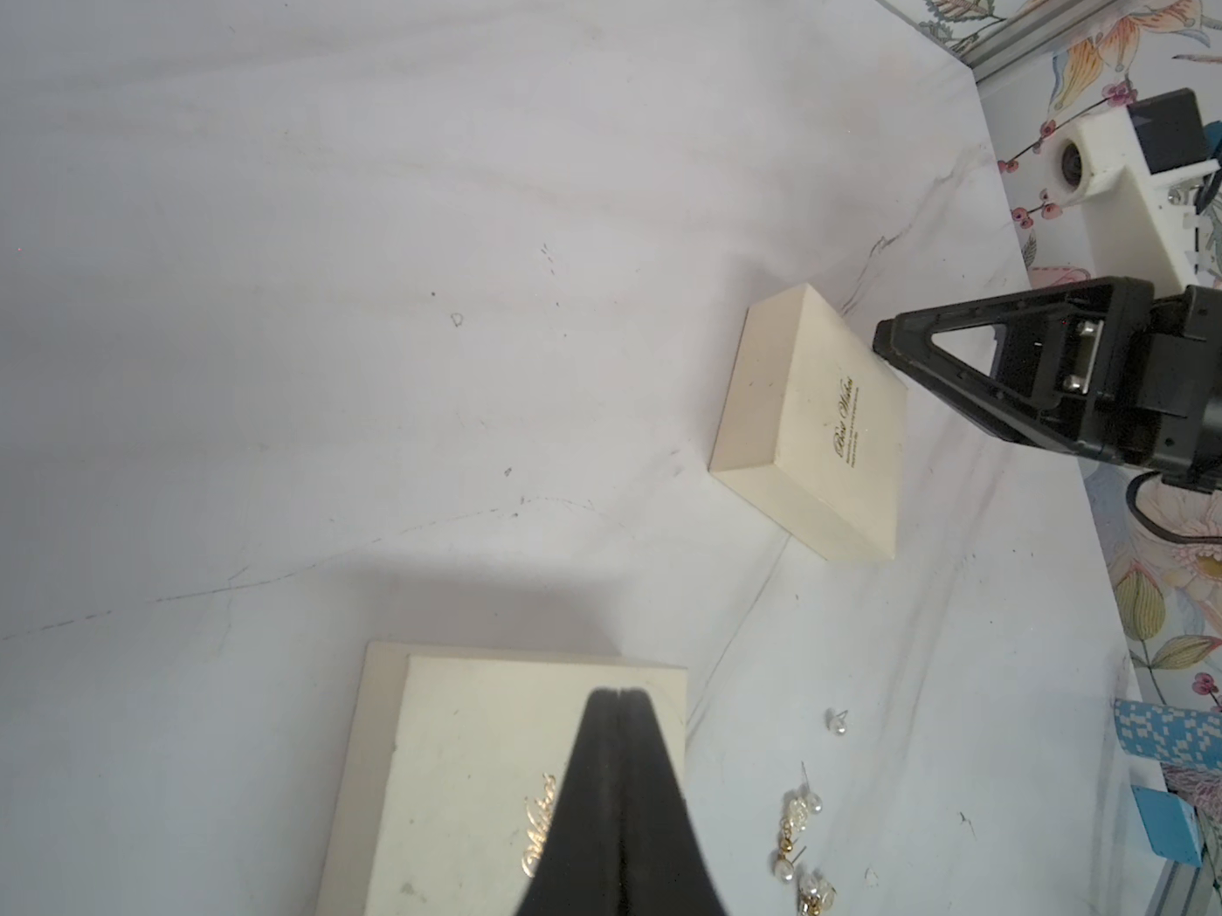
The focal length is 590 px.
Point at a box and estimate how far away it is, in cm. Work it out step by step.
Pixel: (815, 398)
Edge pixels: (799, 538), (821, 297)
Size in pixels = √((821 − 799)² + (538 − 297)²) = 242 px
True size ≈ 10.6 cm
Depth = focal length × true size ÷ size in pixels = 590 × 10.6 ÷ 242 = 25.8 cm
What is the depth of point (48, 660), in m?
0.127
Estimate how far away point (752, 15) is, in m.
0.367
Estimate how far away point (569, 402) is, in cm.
22.2
